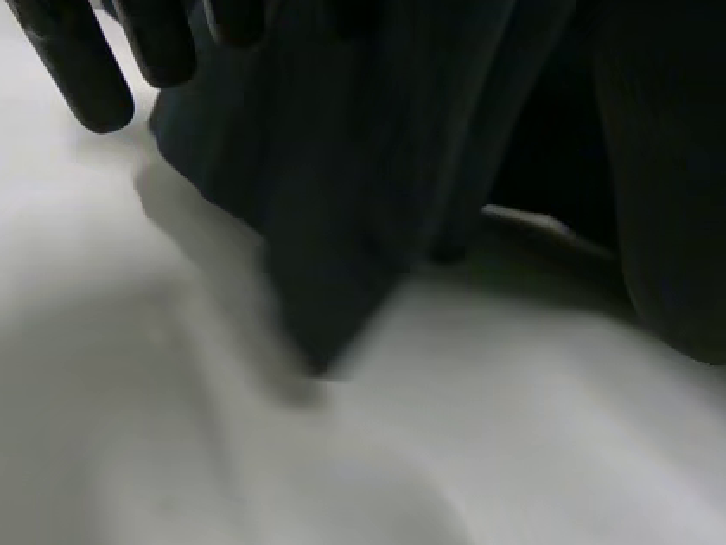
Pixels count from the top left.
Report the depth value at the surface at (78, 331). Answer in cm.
19.4 cm.

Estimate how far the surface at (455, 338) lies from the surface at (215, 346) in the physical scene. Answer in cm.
8.2 cm.

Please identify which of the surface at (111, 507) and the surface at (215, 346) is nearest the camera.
The surface at (111, 507).

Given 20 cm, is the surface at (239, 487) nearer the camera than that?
Yep.

